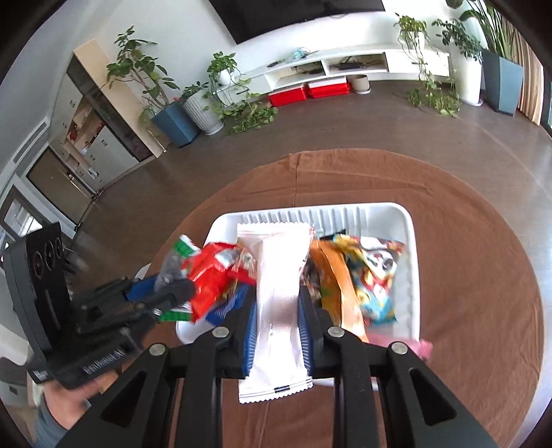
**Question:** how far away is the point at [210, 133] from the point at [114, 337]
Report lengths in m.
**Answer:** 2.384 m

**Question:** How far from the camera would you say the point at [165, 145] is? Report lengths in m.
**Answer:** I'd estimate 2.473 m.

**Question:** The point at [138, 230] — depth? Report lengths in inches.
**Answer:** Somewhere near 65.1 in.

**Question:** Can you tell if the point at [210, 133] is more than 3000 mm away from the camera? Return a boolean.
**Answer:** False

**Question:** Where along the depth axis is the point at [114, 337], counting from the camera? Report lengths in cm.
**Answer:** The camera is 7.7 cm from the point at [114, 337].

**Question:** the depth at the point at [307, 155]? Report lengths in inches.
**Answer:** Looks like 14.8 in.

